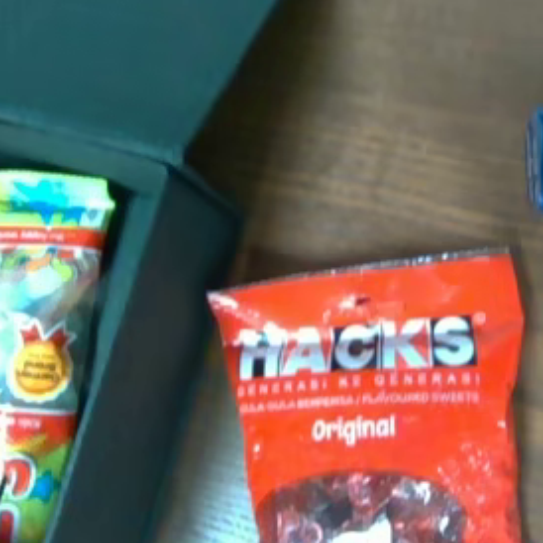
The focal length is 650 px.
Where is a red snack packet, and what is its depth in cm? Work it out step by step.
Position in the image: (371, 349)
Endpoints: (242, 423), (510, 419)
Apparent size = sqrt((510 - 242)^2 + (423 - 419)^2) = 268 px
Actual size ≈ 9.4 cm
Depth = focal length * actual size / apparent size = 650 * 9.4 / 268 = 22.8 cm
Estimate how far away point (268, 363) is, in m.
0.242
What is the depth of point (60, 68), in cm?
22.1
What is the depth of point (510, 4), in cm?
26.8
